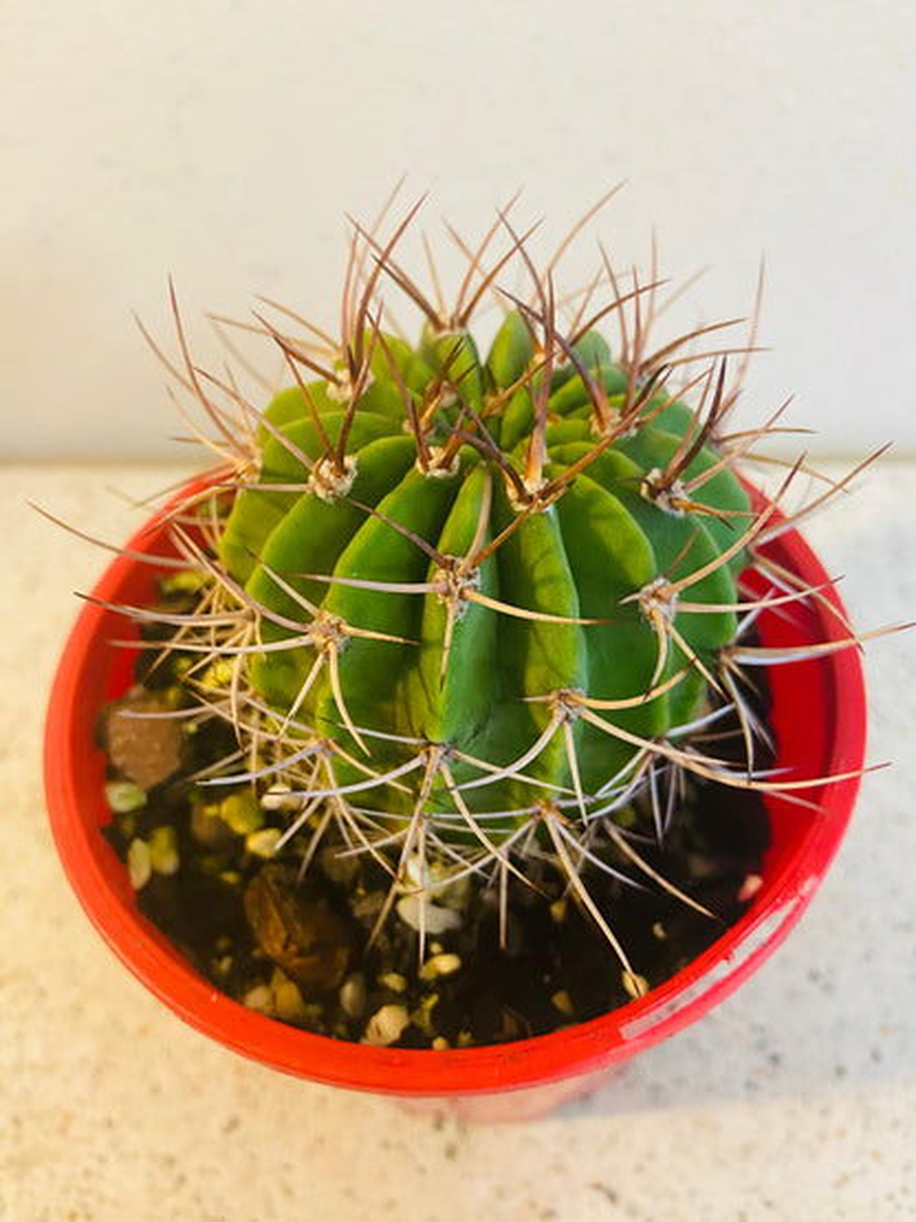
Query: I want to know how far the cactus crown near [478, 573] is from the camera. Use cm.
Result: 21.7 cm
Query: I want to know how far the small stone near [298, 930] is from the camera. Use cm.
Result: 26.8 cm
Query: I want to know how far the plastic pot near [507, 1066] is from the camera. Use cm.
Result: 23.9 cm
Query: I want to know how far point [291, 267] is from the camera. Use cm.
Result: 35.6 cm
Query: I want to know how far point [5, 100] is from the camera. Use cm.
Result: 32.5 cm
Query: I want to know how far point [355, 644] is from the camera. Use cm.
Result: 22.4 cm
